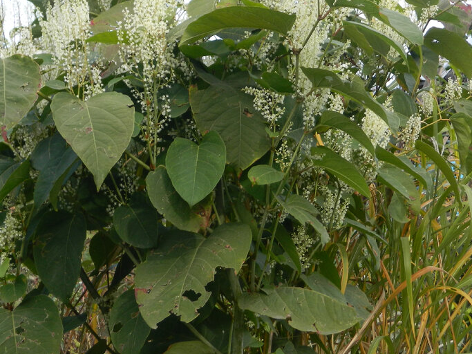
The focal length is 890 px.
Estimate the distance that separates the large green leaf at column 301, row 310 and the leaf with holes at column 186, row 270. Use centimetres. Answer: Straight line: 23 cm.
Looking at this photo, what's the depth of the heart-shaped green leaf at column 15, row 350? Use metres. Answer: I'd estimate 1.64 m.
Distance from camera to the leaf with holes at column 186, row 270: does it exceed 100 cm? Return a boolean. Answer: True
